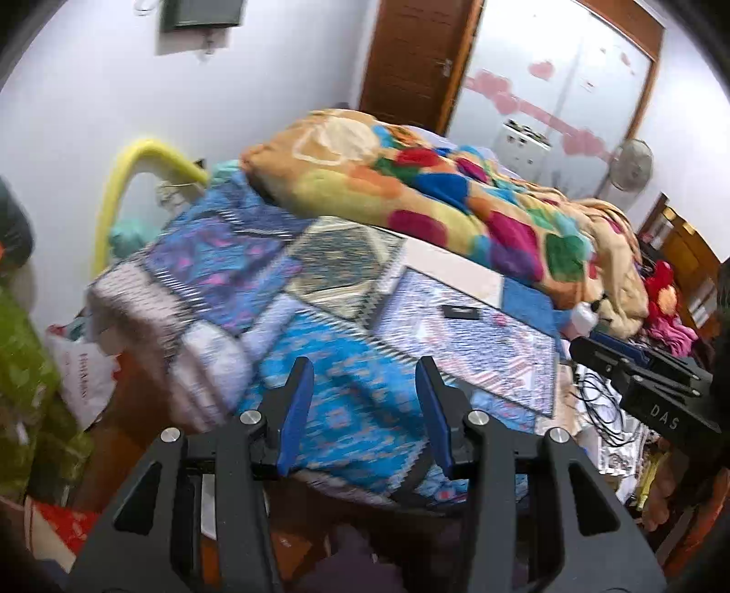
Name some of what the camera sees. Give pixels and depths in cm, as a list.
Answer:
- plush multicoloured blanket [434,192]: 65.7 cm

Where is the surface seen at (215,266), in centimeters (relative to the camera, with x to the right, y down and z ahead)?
(-23.8, -4.4, 39.7)

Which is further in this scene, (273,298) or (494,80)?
(494,80)

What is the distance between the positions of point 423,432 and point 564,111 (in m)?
2.404

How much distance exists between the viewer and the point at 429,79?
2050mm

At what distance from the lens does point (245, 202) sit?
623 mm

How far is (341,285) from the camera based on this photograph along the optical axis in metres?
0.455

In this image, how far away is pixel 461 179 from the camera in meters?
0.650

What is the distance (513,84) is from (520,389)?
218.8cm

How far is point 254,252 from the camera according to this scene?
1.422 feet

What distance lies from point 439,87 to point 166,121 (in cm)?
237.7

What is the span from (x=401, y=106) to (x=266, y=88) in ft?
5.184

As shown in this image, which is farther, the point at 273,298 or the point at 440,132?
the point at 440,132

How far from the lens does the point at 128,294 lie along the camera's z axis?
0.325 m

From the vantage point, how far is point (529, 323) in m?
0.470

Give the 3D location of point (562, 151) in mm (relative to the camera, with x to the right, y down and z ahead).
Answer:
(1581, -1152, 1617)

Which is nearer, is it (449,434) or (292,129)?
(449,434)

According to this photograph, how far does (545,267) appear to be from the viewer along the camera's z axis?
569 millimetres
